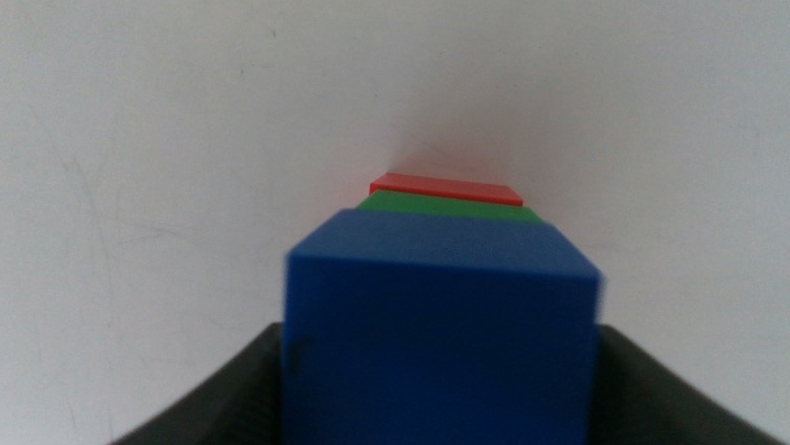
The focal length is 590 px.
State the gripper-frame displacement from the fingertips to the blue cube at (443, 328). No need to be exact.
Right: 1 mm, up: 21 mm and back: 18 mm.
